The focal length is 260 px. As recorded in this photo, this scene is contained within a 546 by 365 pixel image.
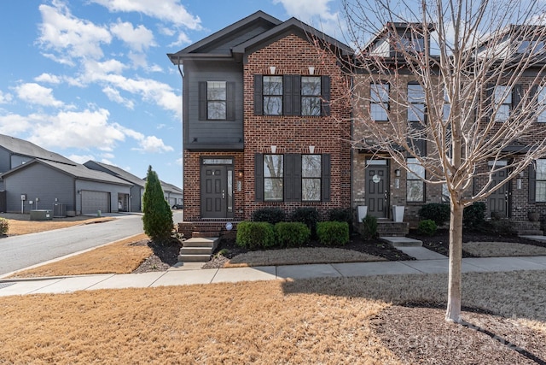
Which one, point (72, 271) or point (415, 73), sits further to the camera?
point (72, 271)

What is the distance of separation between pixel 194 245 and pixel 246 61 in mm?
6348

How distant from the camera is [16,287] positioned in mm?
5422

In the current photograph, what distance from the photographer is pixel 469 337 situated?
2957 mm

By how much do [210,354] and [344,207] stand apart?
7451 millimetres

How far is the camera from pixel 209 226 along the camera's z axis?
9.02 metres

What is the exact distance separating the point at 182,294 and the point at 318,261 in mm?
3375

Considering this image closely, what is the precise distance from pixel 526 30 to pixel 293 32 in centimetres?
682

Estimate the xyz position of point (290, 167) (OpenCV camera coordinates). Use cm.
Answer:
(61, -51, 909)

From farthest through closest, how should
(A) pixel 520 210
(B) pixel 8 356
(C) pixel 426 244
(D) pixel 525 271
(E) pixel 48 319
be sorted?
(A) pixel 520 210 → (C) pixel 426 244 → (D) pixel 525 271 → (E) pixel 48 319 → (B) pixel 8 356

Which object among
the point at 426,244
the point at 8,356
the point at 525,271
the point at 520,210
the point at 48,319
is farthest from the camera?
the point at 520,210

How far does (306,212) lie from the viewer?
871 centimetres

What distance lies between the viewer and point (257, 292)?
15.0 ft

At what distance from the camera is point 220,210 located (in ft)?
31.5

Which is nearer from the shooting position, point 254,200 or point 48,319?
point 48,319

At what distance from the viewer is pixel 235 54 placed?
913 centimetres

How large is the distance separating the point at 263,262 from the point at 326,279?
1854 millimetres

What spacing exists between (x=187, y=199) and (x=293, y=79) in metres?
5.69

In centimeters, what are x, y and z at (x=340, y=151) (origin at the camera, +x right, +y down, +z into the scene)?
(242, -110, 927)

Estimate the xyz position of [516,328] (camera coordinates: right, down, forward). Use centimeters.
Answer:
(298, 179, 318)

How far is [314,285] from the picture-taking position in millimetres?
4859

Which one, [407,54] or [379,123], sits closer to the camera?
[407,54]

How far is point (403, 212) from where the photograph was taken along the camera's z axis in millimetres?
9516
